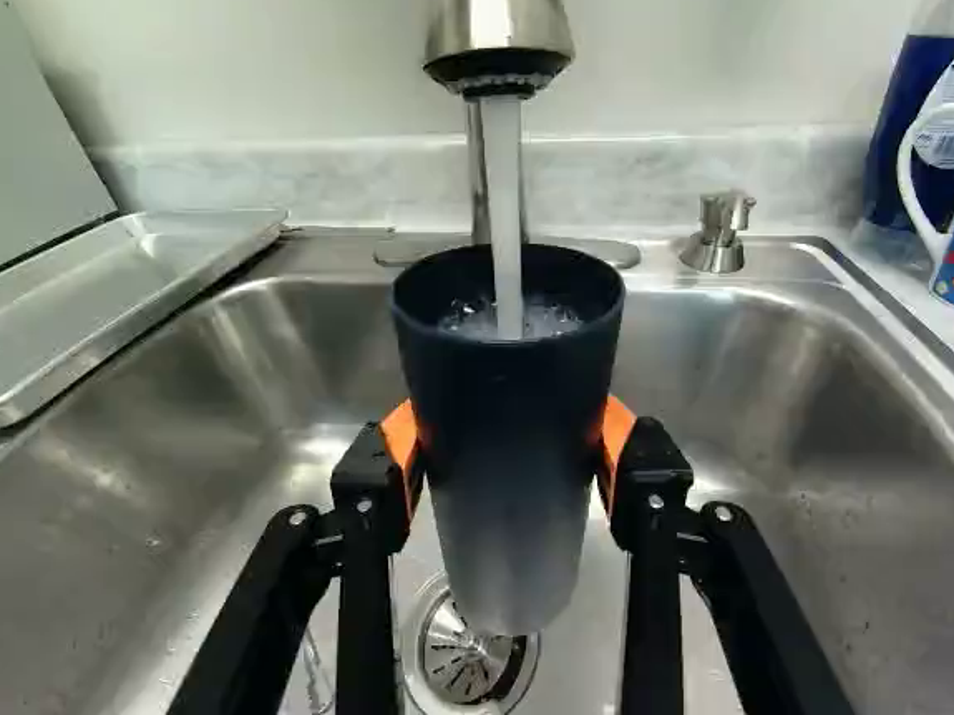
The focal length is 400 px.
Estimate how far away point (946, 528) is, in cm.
19.0
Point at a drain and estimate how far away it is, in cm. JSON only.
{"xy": [467, 656], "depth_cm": 31.9}
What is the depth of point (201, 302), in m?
0.347
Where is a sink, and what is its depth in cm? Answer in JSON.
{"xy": [790, 415], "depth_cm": 31.1}
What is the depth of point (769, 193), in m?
0.395
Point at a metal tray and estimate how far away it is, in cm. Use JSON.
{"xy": [126, 292], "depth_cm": 37.3}
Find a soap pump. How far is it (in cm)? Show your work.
Location: (717, 236)
Opposite edges: (709, 273), (723, 191)
Apparent span = √((723 − 709)² + (273 − 191)²) = 83 px
Real span ≈ 6.7 cm
Depth = focal length × real span / apparent span = 400 × 6.7 / 83 = 32.3 cm
